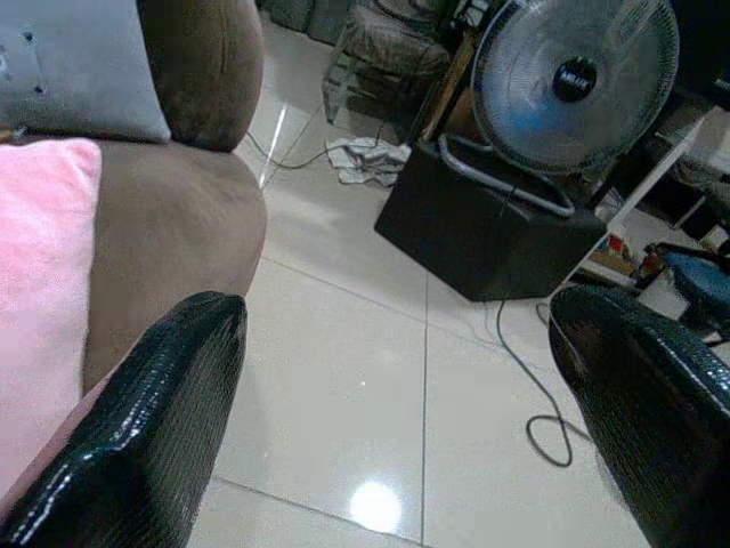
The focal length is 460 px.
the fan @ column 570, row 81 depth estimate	110.8 centimetres
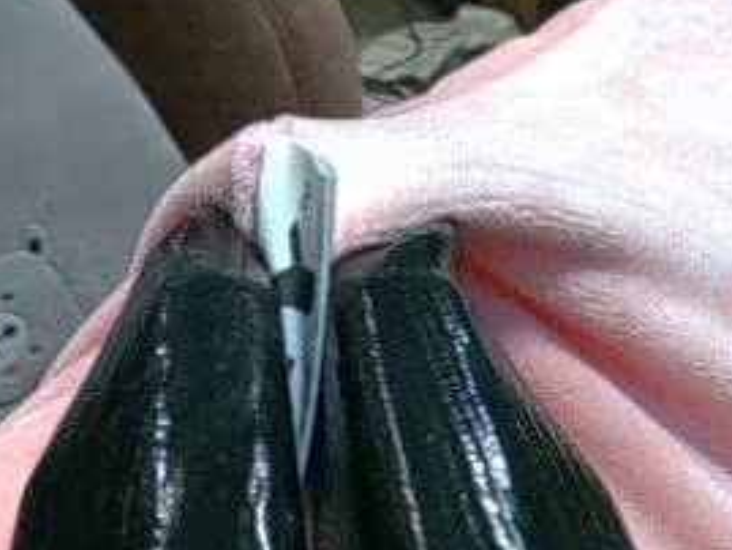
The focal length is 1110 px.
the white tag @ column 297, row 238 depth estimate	8.7 centimetres
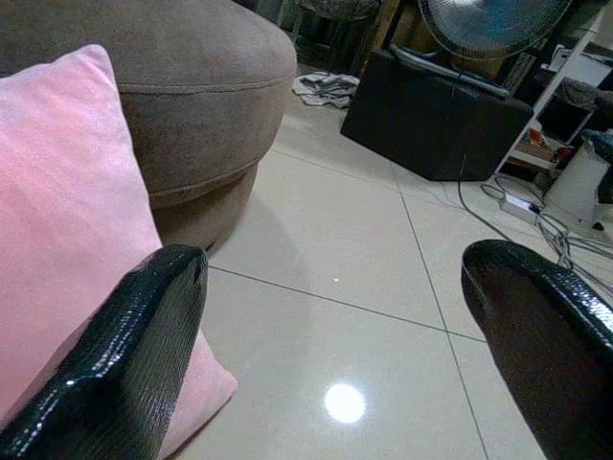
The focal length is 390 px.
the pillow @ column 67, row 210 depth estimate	26.1 centimetres
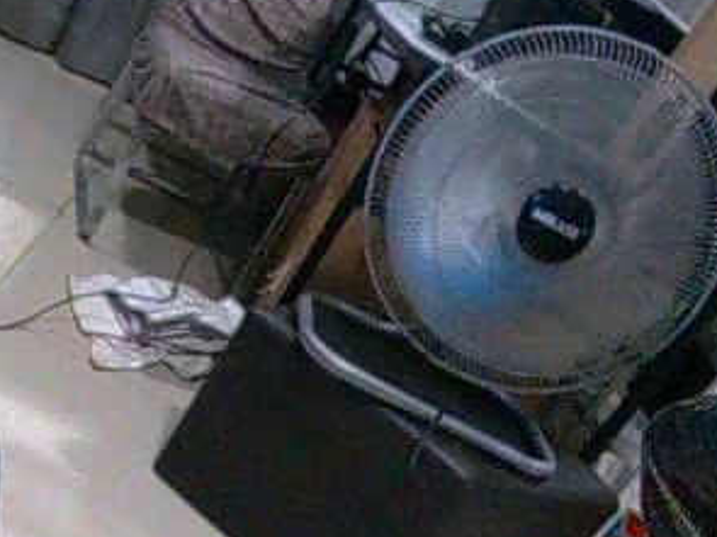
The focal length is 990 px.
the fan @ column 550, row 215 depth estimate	127.4 centimetres
